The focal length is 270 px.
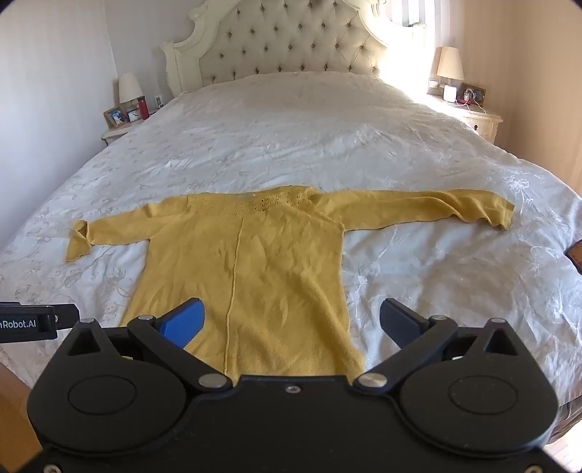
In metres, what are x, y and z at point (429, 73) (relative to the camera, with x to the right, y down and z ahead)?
(0.770, -0.987, 1.224)

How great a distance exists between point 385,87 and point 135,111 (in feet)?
5.560

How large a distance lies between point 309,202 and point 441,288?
298 millimetres

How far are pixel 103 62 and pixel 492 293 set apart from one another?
2.440 metres

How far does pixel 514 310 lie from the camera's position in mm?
296

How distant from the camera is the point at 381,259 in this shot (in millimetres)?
411

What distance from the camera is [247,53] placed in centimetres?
128.9

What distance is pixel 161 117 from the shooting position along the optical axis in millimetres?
1171

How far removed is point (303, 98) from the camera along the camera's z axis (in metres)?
1.117

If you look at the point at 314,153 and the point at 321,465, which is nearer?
the point at 321,465

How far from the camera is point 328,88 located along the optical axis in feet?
3.722

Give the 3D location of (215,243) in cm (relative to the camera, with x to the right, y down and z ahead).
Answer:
(-15.0, 0.3, 48.2)

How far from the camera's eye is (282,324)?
343 mm

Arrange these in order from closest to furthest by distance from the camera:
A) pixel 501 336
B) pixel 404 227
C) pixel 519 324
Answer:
pixel 501 336, pixel 519 324, pixel 404 227

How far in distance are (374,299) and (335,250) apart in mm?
111

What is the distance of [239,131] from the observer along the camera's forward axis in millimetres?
918

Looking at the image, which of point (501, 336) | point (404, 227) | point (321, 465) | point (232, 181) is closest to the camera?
point (321, 465)

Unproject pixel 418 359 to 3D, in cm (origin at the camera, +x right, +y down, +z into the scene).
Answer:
(3.3, 3.2, 6.4)

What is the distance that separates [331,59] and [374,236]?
130.7cm

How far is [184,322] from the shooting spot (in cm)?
10.4

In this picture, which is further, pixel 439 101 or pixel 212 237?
pixel 439 101

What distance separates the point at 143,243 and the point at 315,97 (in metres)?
0.978

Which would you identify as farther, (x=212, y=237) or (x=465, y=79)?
(x=465, y=79)
